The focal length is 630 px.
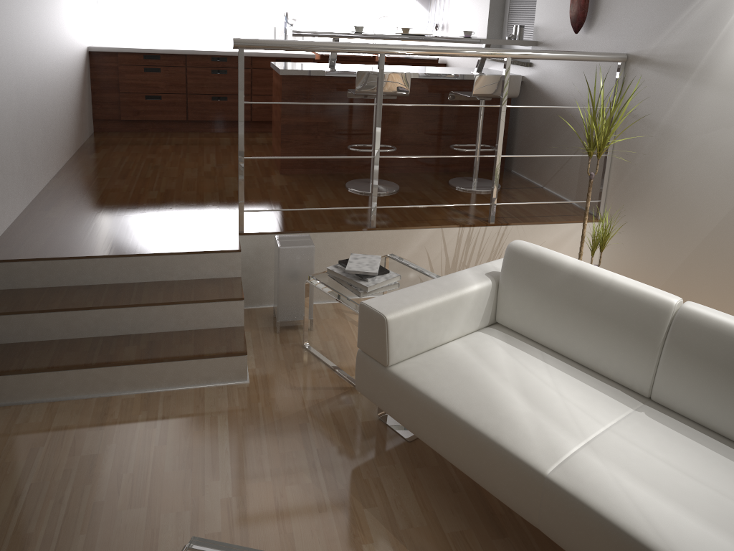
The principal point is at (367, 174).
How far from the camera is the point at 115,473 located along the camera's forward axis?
7.43ft

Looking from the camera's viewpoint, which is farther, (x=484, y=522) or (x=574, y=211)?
(x=574, y=211)

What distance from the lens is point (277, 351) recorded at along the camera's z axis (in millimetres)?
3129

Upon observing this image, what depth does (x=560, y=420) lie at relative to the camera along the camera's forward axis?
2.04 m

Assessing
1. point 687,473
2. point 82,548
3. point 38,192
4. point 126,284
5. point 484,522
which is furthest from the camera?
point 38,192

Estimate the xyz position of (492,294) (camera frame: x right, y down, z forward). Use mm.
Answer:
(536, 509, 2673)

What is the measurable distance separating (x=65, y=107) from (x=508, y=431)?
414 cm

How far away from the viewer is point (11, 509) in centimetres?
208

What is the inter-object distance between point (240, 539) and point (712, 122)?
9.23 ft

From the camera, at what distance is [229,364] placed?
2.82m

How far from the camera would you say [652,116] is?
357 centimetres

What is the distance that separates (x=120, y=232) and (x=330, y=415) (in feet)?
5.06

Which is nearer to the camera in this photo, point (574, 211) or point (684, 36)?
point (684, 36)

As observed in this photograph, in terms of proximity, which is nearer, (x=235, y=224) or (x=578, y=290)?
(x=578, y=290)

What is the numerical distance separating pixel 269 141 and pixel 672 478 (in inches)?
183

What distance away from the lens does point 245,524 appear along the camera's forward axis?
6.79 feet

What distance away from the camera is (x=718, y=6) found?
3.10m

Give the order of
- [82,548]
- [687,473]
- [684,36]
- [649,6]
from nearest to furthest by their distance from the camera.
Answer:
[687,473], [82,548], [684,36], [649,6]

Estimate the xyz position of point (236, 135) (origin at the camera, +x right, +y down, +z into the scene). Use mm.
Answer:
(-1283, -389, 6157)

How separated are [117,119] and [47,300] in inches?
134

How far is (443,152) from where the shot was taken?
5.03 m

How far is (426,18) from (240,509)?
19.2ft

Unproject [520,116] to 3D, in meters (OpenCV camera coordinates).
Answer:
(1.24, -0.47, 5.08)
